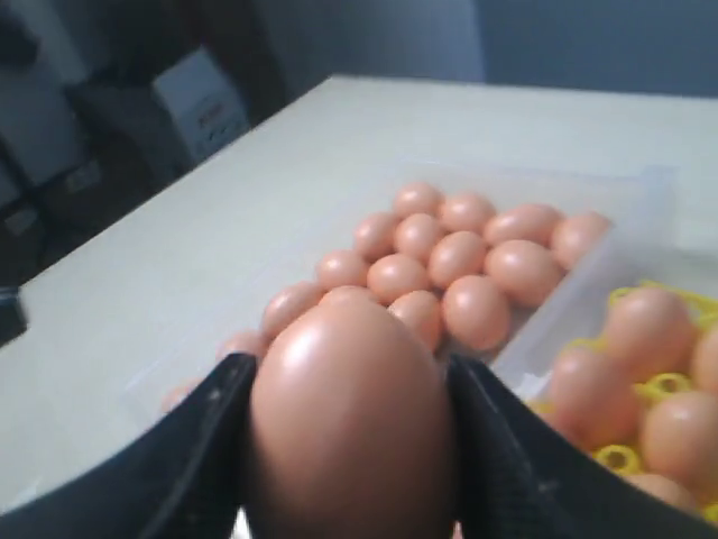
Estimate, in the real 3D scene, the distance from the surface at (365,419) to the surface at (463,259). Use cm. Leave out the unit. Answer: 31.5
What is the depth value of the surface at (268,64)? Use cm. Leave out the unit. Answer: 199.4
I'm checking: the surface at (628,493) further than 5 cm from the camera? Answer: yep
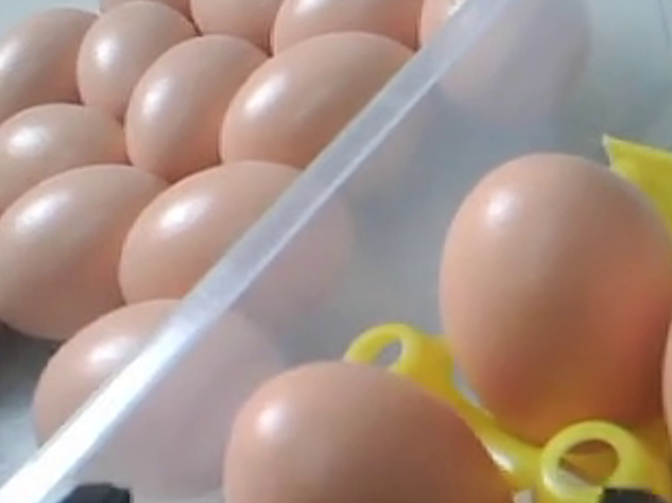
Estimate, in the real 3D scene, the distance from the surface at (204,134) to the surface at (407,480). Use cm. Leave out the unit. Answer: 15.9
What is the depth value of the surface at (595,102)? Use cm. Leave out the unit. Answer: 25.9
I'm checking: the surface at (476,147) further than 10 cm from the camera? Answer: yep
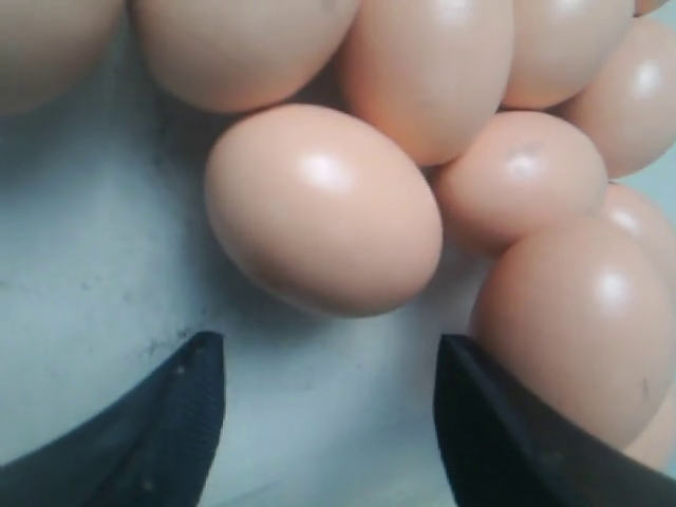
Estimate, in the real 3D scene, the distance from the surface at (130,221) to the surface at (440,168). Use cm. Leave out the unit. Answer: 7.7
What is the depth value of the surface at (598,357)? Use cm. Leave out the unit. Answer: 10.1
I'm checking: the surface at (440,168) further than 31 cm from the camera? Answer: nope
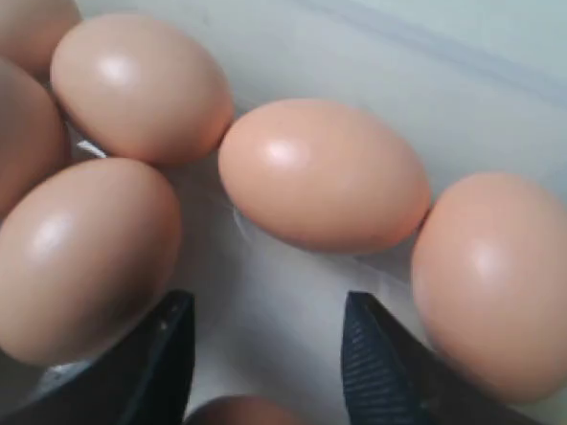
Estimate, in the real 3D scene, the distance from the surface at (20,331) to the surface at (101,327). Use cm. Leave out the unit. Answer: 1.5
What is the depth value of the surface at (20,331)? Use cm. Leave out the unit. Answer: 9.6
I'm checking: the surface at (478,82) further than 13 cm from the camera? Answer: yep
